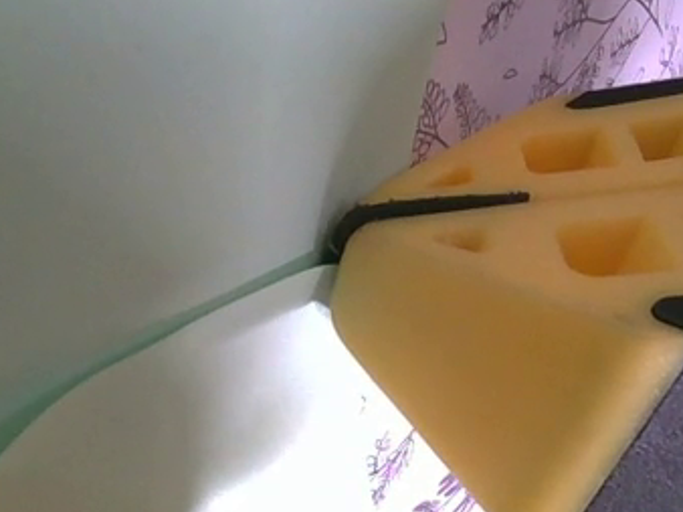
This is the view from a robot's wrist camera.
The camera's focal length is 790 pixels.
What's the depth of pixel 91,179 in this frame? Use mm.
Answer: The camera is separated from pixel 91,179 by 62 millimetres.
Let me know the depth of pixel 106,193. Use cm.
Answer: From the lens, pixel 106,193 is about 6.4 centimetres away.
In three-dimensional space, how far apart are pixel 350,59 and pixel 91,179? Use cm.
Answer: Measured in 3D, the distance from pixel 350,59 to pixel 91,179 is 3.6 centimetres.
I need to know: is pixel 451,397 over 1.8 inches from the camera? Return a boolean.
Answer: True
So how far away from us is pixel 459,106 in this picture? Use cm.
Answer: The camera sees pixel 459,106 at a depth of 11.5 centimetres.
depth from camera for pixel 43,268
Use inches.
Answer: Seen from the camera, pixel 43,268 lies at a depth of 2.4 inches.
